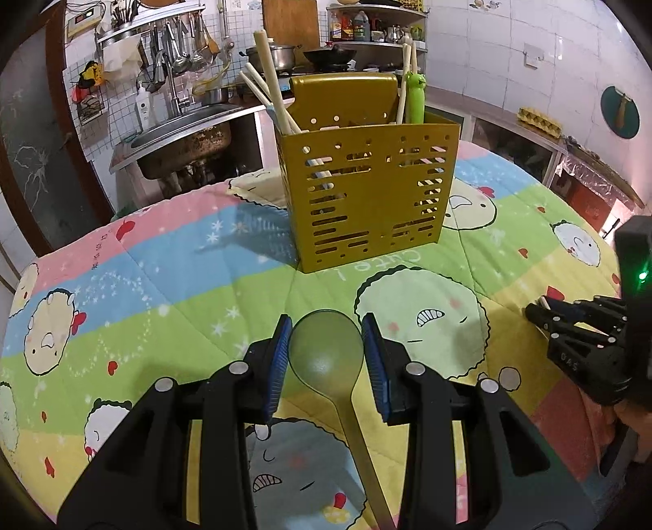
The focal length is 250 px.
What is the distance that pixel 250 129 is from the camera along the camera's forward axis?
3.078ft

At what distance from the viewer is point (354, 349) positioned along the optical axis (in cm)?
10.5

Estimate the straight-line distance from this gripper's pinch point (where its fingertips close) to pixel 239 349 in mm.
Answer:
88

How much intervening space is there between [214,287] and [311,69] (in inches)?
59.39

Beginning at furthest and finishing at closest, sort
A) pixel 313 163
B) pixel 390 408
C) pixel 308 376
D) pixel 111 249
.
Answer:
pixel 111 249, pixel 313 163, pixel 308 376, pixel 390 408

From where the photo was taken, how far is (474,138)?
1.086 m

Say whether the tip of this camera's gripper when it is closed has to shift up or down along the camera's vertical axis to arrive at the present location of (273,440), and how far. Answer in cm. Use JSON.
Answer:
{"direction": "down", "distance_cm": 8.3}

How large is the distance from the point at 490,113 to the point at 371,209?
1.314 meters

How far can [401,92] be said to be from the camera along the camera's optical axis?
0.203m

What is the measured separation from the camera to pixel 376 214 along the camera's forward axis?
0.208 metres

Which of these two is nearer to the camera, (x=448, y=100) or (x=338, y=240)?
(x=338, y=240)

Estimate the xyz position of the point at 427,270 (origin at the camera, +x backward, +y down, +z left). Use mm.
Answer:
(-225, 10, -96)

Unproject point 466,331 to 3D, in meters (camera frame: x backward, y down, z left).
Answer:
(-0.178, 0.059, -0.115)

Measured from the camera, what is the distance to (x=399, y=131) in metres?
0.161

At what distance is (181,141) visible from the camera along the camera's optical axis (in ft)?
2.562

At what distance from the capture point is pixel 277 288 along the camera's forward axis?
21.7 cm

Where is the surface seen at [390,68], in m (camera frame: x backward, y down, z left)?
(-1.500, -1.493, -0.502)

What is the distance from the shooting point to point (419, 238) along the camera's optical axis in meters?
0.243

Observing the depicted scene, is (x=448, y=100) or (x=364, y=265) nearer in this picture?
(x=364, y=265)

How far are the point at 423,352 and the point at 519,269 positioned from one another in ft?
0.505

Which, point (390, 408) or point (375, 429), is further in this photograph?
point (375, 429)

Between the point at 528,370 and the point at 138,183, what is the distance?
1.354 meters

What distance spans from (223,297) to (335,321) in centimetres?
13.8

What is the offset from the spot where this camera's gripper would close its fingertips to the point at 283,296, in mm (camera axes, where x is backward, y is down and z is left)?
(-81, -4, 36)

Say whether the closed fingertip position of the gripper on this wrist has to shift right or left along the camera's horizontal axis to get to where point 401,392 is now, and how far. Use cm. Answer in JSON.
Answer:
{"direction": "right", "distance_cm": 2.4}

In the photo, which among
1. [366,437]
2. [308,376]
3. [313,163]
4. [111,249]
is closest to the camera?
[308,376]

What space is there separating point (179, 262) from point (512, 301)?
0.342 metres
